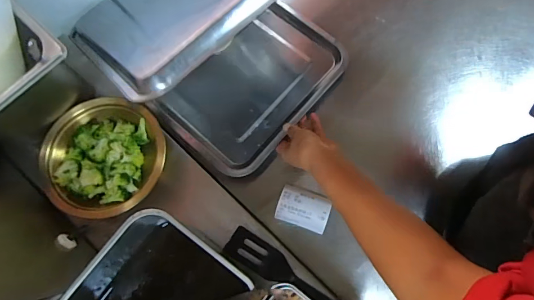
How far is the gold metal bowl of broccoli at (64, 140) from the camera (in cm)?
52.6
